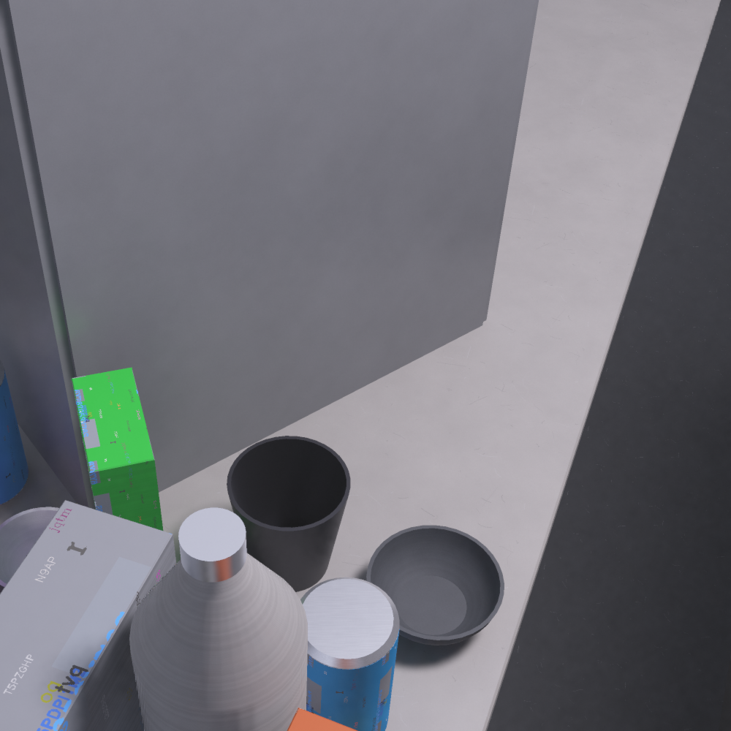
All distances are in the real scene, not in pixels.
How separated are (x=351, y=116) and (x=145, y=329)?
21.0 centimetres

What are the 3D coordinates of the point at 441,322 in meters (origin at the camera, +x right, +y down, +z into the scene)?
(0.069, -0.039, 1.038)

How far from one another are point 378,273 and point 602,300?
0.961 feet

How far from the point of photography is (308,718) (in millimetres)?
548

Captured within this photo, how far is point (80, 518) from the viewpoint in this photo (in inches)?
24.98

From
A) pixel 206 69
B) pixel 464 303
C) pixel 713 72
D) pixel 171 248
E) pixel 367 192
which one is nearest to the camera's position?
pixel 206 69

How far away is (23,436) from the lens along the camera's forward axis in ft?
3.142

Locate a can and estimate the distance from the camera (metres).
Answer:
[351, 652], 0.685 metres

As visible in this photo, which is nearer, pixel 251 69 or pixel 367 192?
pixel 251 69

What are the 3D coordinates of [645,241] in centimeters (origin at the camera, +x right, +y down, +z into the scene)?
(57.8, -25.6, 234.6)

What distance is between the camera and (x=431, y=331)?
40.81 inches

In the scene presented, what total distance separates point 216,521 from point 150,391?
1.132 feet

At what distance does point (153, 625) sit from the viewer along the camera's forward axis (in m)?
0.538

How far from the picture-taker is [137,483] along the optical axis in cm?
72.5

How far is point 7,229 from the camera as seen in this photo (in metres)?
0.745

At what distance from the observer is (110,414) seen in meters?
0.740

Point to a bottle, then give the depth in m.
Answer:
[219, 637], 0.522 m

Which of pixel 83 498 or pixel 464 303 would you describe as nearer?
pixel 83 498

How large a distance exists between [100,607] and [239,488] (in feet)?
0.819
